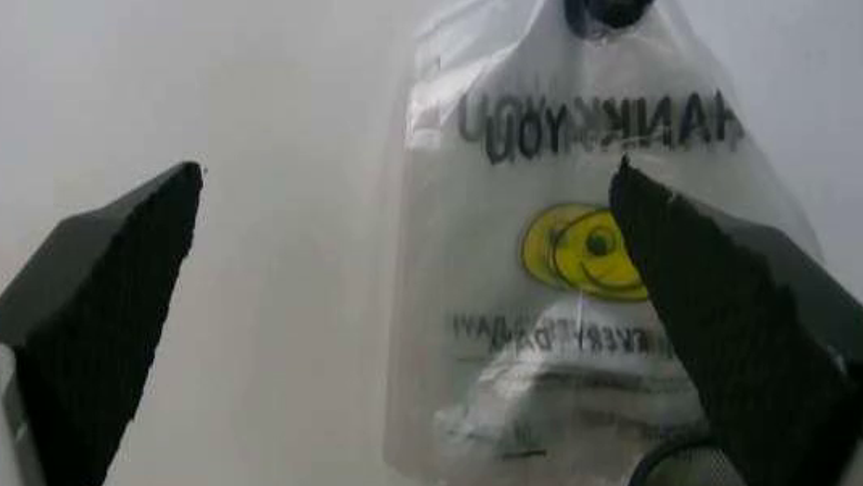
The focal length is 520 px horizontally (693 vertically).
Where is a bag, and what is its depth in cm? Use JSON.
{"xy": [536, 375], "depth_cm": 44.9}
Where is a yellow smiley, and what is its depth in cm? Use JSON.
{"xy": [573, 249], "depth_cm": 44.9}
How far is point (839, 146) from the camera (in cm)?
49.9
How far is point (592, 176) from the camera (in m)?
0.44
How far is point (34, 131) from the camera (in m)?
0.44
